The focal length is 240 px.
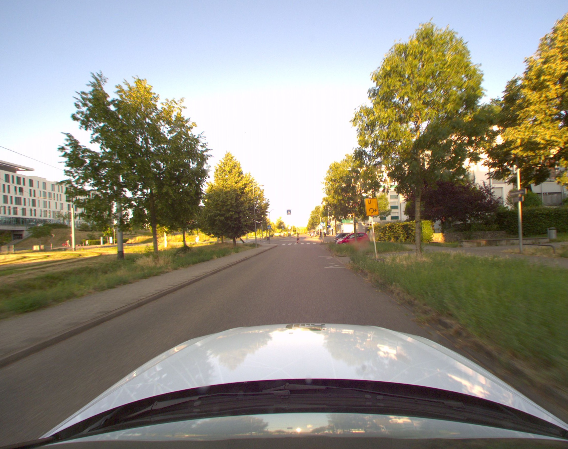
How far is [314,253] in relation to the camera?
1855cm

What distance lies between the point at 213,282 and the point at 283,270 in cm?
282

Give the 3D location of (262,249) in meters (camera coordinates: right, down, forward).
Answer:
(-2.11, 2.53, 24.70)

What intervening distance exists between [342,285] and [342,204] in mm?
16229

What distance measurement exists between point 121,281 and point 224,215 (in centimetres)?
2020

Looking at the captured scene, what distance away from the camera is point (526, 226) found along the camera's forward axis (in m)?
19.5

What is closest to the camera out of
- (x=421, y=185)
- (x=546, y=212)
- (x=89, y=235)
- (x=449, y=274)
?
(x=449, y=274)

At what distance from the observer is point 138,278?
8794mm

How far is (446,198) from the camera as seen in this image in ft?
67.4

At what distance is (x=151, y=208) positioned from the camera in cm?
1306

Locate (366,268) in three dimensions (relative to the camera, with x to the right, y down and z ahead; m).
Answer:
(2.99, 1.58, 8.38)

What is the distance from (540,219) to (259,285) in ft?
86.4

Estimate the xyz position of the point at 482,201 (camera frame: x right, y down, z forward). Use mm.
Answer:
(18610, -2140, 21221)

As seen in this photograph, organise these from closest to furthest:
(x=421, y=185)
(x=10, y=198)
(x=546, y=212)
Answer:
(x=421, y=185) → (x=546, y=212) → (x=10, y=198)

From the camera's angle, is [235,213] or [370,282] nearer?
[370,282]

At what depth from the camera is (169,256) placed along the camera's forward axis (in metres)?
12.5

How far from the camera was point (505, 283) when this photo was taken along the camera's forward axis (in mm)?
3969

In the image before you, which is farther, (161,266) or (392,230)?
(392,230)

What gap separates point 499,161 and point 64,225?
4187 inches

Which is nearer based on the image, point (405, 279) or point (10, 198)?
point (405, 279)

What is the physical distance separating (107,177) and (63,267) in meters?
5.32

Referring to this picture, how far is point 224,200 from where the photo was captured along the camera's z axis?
27266 millimetres

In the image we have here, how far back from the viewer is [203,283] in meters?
8.16
